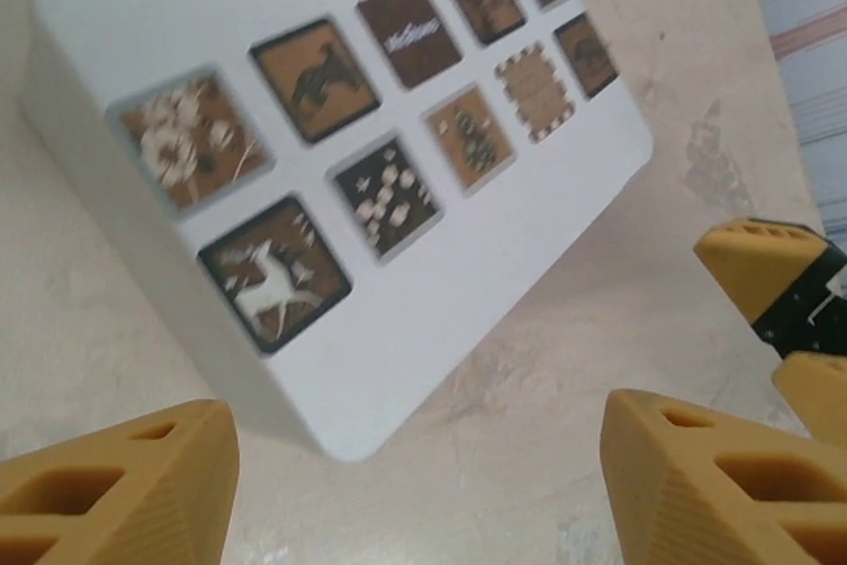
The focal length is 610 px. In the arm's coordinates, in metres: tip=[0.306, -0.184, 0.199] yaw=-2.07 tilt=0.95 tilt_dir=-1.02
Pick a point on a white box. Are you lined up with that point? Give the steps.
White box: at (180, 10)
Where the gripper would land if lowered vertically: (140, 407)
Offset right in the image ≈ -0.024 m (measured parallel to the ground, though from here the point appears right of the landing spot)
Offset up in the image ≈ 0.121 m
Image right, in the arm's axes = (cos(yaw), sin(yaw)) = (cos(-2.07), sin(-2.07)) = (-0.479, -0.878)
Image up, in the arm's axes = (-sin(yaw), cos(yaw)) = (0.878, -0.479)
Move = offset right · image right + offset up · image up = -0.024 · (-0.479, -0.878) + 0.121 · (0.878, -0.479) = (0.118, -0.037) m
Goal = tip + move = (0.306, -0.184) + (0.118, -0.037) = (0.424, -0.221) m
Length of the move = √(0.118² + (-0.037)²) = 0.124 m
Lined up (within 0.02 m)? 0.124 ≥ 0.02, so no
